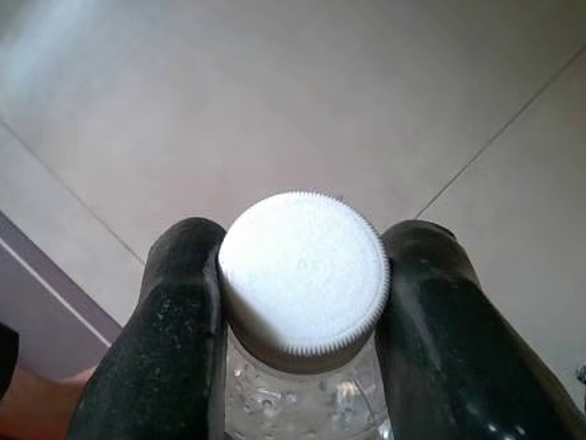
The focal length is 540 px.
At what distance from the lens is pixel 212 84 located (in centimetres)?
66.4

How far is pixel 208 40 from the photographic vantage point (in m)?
0.663

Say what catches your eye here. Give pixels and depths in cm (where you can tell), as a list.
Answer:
- clear plastic bottle [300, 406]
- white ribbed cap [305, 275]: 8.1 cm

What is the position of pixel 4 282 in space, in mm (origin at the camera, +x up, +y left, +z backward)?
(-87, 404, -728)

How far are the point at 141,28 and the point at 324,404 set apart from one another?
0.664 m

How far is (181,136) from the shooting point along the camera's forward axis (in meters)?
0.674

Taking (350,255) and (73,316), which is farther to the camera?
(73,316)

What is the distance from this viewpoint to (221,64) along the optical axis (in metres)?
0.662

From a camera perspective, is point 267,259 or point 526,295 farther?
point 526,295

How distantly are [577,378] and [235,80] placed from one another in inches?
20.69

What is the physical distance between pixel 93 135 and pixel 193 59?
0.541 feet

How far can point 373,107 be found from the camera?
0.637 meters

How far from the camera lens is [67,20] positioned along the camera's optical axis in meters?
0.696

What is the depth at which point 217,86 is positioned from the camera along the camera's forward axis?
2.176 feet

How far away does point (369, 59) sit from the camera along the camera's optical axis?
63.6cm

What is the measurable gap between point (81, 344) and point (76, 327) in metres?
0.025

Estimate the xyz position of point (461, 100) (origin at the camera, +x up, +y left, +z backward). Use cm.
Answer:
(13.6, -19.2, -62.8)
